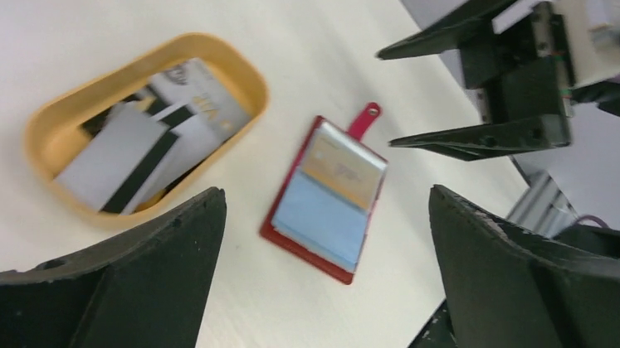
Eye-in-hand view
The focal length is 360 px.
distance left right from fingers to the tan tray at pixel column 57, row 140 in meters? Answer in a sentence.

That's 0.201 meters left.

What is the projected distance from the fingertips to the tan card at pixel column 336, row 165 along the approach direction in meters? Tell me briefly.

0.153 meters along the approach axis.

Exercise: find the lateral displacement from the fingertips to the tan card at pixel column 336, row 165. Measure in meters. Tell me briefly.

Should be 0.009 meters right.

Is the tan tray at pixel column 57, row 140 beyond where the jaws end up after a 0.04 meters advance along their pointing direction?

Yes

